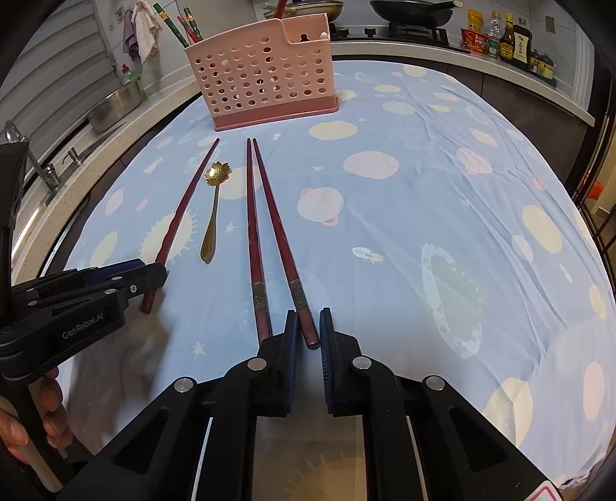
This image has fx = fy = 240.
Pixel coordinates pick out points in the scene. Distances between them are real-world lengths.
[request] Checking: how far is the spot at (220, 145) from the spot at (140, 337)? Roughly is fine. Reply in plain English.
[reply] The Euclidean distance from the spot at (220, 145) to the spot at (140, 337) measures 0.24 m.
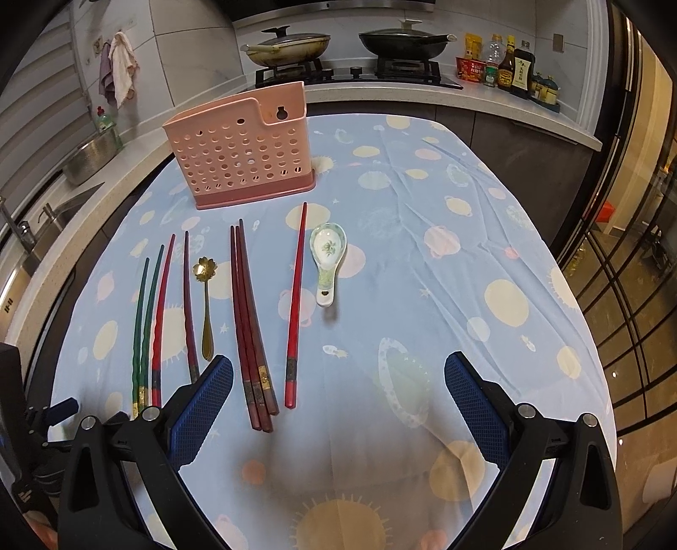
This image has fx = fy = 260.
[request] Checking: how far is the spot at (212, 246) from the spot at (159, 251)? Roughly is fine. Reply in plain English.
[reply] The Euclidean distance from the spot at (212, 246) to the spot at (159, 251) measures 0.09 m.
